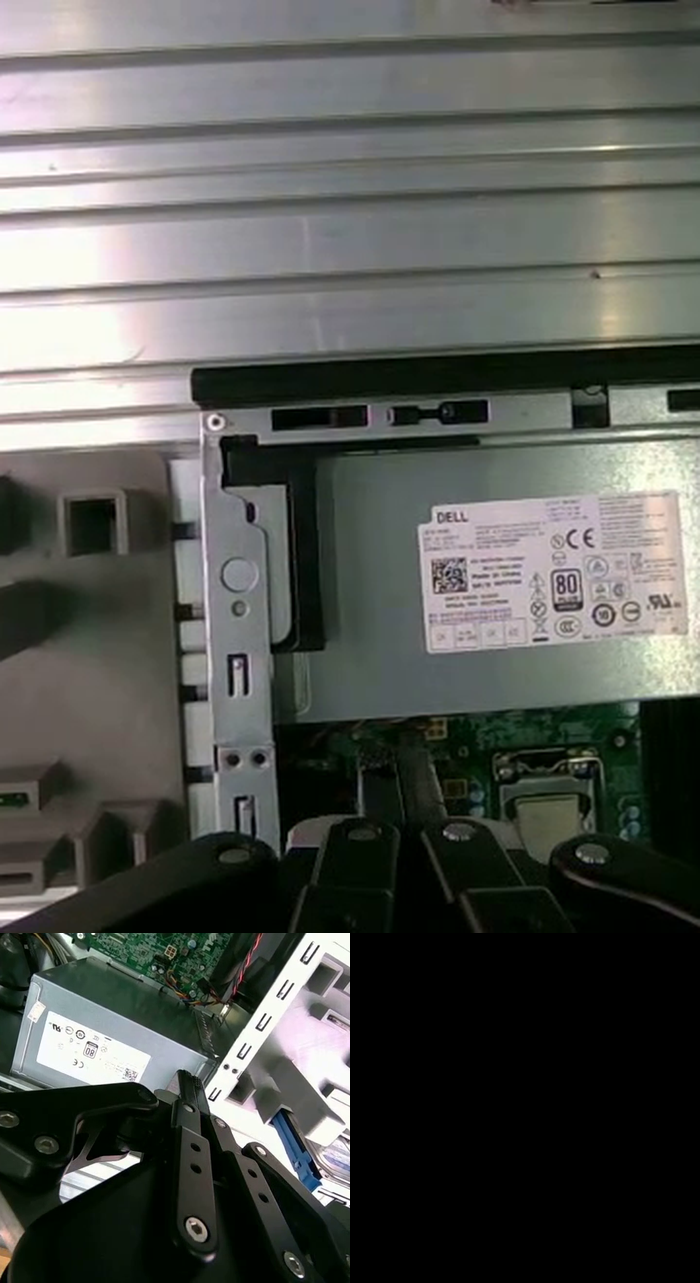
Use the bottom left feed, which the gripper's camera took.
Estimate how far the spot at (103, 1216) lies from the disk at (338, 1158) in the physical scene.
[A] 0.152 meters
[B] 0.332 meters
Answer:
[B]
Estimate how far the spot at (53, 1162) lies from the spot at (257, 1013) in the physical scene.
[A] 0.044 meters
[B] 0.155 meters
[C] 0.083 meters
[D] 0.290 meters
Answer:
[B]
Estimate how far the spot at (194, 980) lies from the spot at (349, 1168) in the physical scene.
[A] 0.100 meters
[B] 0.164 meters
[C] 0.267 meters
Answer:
[C]
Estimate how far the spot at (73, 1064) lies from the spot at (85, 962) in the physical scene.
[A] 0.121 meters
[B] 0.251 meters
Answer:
[A]
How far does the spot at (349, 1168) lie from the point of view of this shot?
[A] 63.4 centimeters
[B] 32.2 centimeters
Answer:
[B]
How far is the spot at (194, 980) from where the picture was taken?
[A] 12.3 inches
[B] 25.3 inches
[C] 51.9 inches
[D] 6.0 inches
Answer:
[A]
